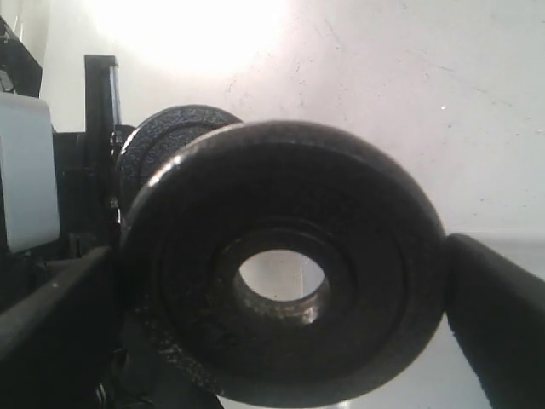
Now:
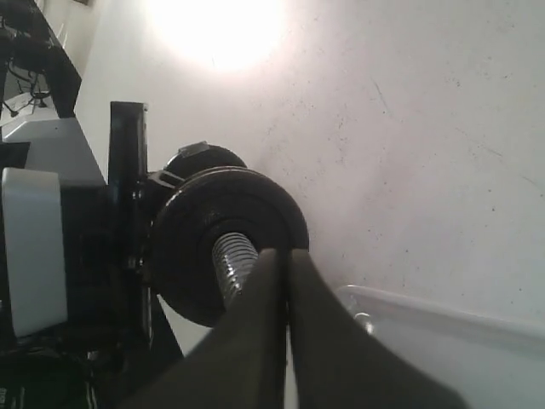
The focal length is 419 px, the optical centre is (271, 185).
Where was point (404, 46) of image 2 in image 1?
out of view
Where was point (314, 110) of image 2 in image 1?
[271, 58]
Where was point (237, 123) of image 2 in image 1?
[198, 86]
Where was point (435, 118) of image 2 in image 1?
[387, 44]
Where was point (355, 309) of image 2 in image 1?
hidden
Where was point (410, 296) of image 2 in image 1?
hidden
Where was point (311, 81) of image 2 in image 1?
[265, 29]
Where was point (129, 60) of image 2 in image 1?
[86, 40]
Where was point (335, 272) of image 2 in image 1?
hidden
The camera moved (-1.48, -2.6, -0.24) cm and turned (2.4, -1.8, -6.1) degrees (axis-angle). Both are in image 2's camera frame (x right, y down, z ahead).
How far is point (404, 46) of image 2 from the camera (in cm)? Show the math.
In image 1: out of view, so can't triangulate
Depth by eye ≈ 29.8 cm
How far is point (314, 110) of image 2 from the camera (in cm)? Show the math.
In image 1: (271, 58)
Lens distortion: small
Corrected for the turn = (271, 58) rotated by (-2.4, 1.8, 6.1) degrees = (296, 78)
Shift in y = 78 - 110 = -32 px
Pixels from centre = 78 - 185 = -107 px
Depth = (focal length × move down - pixels from centre × move ahead) / shift = (419 × (-2.6) - (-107) × (-0.24)) / (-32) = (-1089.4 - 25.68) / (-32) = -1115.08 / (-32) = 34.8 cm
